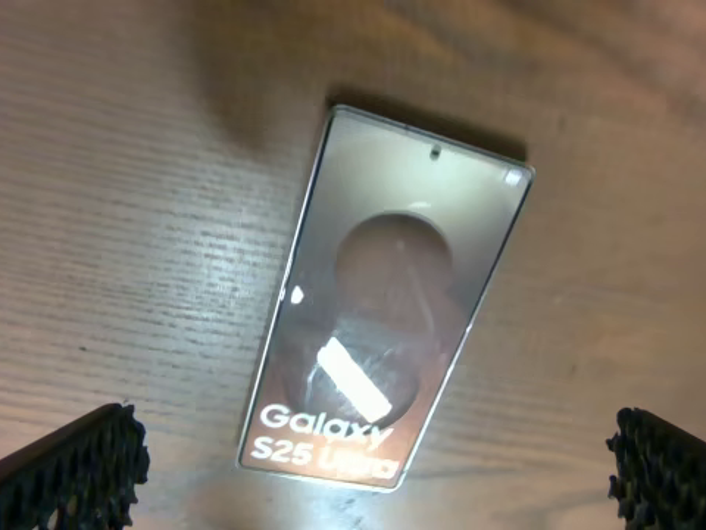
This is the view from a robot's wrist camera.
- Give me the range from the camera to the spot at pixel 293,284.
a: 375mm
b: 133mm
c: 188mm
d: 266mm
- c
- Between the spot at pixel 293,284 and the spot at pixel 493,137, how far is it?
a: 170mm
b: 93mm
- b
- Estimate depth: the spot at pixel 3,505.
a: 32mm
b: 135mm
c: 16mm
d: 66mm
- d
